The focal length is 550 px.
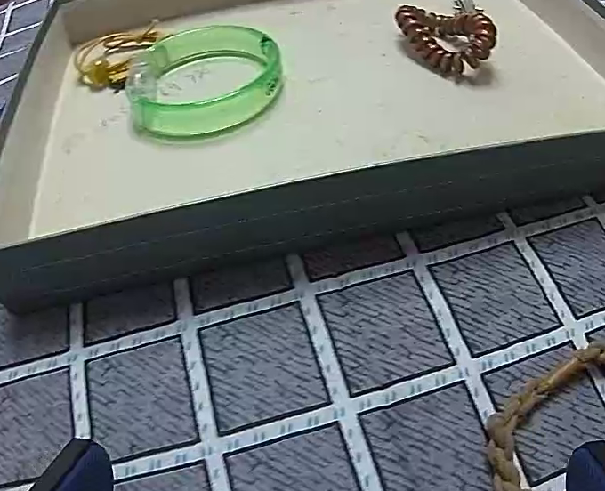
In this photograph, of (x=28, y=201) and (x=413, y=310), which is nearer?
(x=413, y=310)

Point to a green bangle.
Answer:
[205,84]

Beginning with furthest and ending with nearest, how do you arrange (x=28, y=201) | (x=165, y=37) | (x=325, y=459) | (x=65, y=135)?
(x=165, y=37) > (x=65, y=135) > (x=28, y=201) > (x=325, y=459)

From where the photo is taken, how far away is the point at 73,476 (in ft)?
0.30

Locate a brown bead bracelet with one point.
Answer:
(443, 33)

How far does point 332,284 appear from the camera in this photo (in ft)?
0.59

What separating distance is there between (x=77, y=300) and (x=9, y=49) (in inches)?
10.11

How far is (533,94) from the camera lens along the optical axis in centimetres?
23.9

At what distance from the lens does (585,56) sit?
261 mm

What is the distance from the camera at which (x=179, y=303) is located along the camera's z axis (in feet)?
0.59

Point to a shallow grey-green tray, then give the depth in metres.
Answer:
(333, 230), 0.183 metres

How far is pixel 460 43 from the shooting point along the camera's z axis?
26.9cm

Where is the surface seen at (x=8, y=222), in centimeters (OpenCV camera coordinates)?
(-11.3, -1.0, 18.9)

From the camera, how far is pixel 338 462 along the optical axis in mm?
140

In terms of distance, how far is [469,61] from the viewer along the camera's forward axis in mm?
240

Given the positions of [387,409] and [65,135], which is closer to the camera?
[387,409]

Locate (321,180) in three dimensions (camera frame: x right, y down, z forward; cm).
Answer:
(0.6, -1.9, 16.2)

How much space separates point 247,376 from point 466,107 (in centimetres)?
15.3

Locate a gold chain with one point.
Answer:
(106, 52)

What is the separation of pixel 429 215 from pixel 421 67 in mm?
103

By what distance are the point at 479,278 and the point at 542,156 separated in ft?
0.16
